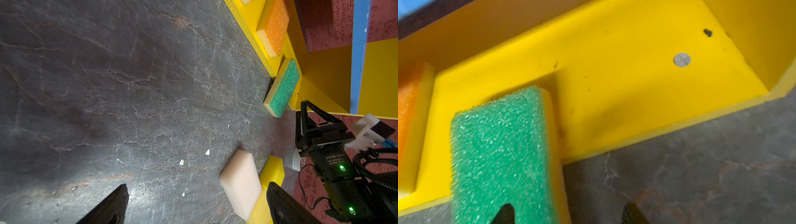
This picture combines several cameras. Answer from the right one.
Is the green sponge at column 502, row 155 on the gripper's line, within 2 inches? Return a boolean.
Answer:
true
